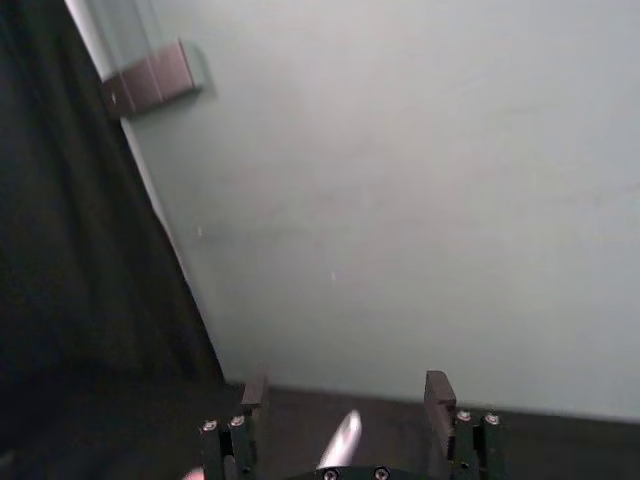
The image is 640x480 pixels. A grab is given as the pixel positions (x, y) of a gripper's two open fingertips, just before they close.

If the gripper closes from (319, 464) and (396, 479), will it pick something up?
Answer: Yes

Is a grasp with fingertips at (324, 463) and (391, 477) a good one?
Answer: Yes

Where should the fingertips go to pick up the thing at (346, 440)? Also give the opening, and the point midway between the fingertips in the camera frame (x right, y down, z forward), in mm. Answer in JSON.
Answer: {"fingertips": [[335, 462], [379, 476]], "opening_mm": 32, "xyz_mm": [23, 143, 245]}

